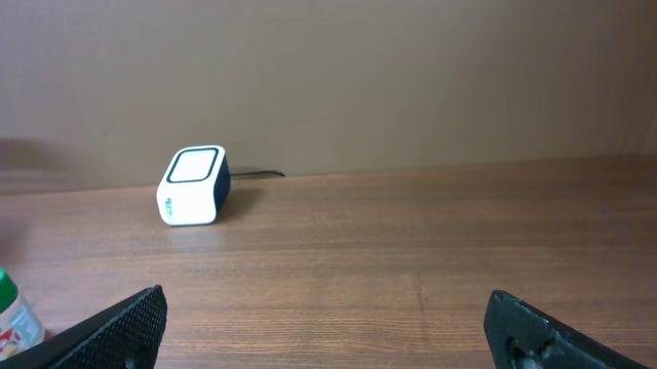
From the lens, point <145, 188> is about 66 centimeters away.
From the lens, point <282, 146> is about 62 centimeters away.
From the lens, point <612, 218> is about 43 centimeters away.
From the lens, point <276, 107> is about 59 centimeters away.
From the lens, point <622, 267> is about 35 centimeters away.
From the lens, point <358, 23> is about 51 centimeters away.
